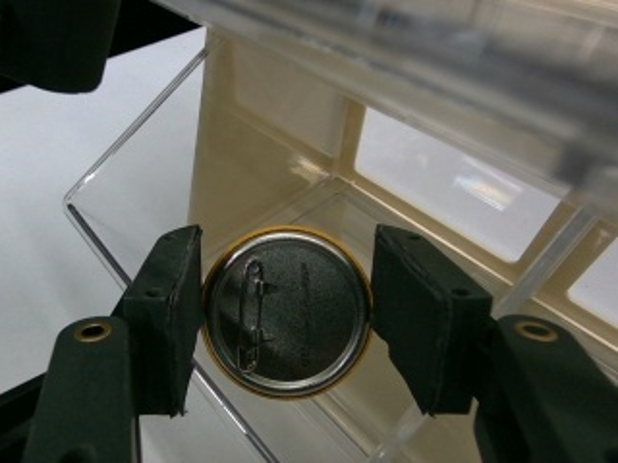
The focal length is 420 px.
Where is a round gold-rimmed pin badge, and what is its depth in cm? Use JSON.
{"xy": [288, 311], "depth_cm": 8.8}
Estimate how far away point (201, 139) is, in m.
0.183
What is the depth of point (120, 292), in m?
0.222
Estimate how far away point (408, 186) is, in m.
0.267
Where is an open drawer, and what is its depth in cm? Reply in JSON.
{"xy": [136, 193], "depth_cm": 27.7}
